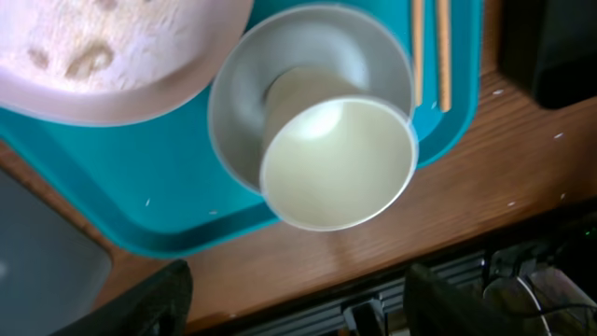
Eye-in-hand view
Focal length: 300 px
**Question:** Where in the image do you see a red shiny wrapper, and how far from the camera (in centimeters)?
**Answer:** red shiny wrapper not visible

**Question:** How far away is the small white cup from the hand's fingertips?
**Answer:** 8.7 centimetres

